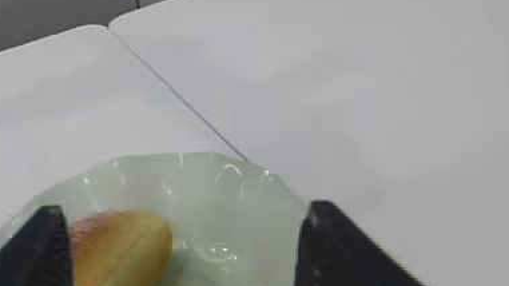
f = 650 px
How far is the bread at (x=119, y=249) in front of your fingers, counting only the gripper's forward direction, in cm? 22.0 centimeters
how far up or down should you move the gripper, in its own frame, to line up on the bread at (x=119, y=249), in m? 0.180 meters down
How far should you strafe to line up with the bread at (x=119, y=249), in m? 0.032 meters to the left
